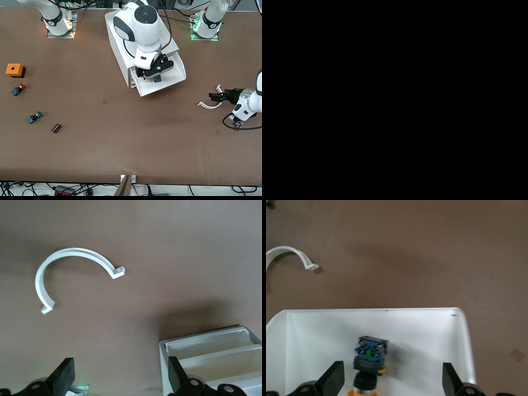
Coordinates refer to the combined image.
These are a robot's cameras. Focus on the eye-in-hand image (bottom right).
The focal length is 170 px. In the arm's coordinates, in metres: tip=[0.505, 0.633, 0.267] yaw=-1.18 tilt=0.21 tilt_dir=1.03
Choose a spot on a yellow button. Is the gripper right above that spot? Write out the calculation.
Yellow button: at (366, 373)
Where the gripper would land: (403, 349)
Error right in the image: about -0.046 m
Error up in the image: about -0.025 m
Image right, in the arm's axes = (cos(yaw), sin(yaw)) = (cos(-1.18), sin(-1.18)) = (0.381, -0.925)
Image up, in the arm's axes = (-sin(yaw), cos(yaw)) = (0.925, 0.381)
Move = error right * image right + error up * image up = -0.046 * (0.381, -0.925) + (-0.025) * (0.925, 0.381) = (-0.041, 0.033) m
Target = tip + move = (0.505, 0.633) + (-0.041, 0.033) = (0.464, 0.666) m
Length of the move = sqrt((-0.041)^2 + 0.033^2) = 0.053 m
Lined up (within 0.02 m)? 0.053 >= 0.02, so no
